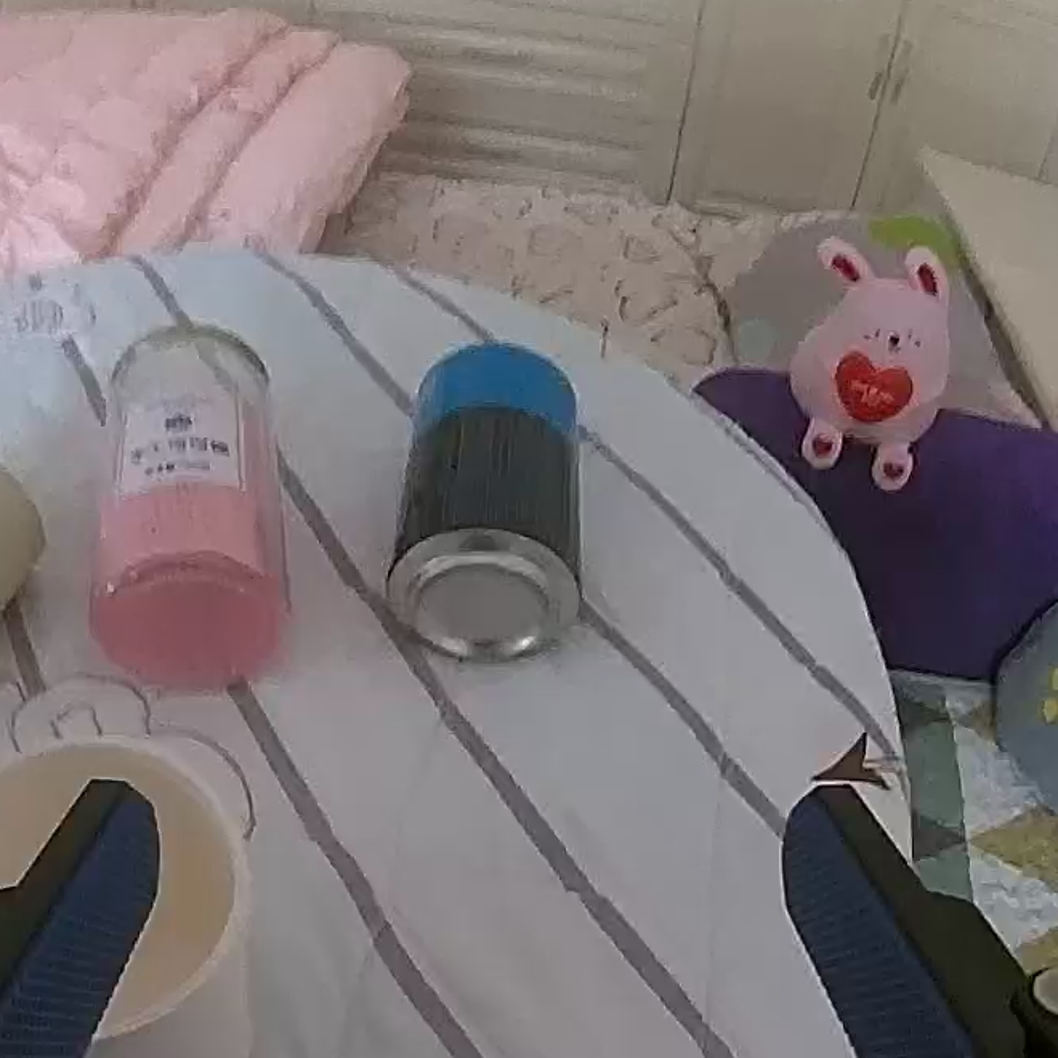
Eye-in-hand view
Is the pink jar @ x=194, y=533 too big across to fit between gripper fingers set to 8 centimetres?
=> no
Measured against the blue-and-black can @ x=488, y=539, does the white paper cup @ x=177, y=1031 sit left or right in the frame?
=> left
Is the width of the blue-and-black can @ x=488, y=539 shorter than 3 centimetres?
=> no
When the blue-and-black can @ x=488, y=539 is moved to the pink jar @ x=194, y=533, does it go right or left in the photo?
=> left
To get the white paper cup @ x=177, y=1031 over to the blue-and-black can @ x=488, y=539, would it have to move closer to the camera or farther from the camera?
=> farther
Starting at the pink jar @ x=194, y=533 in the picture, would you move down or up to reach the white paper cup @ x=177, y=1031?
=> down
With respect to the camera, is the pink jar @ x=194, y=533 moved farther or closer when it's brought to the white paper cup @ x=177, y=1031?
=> closer
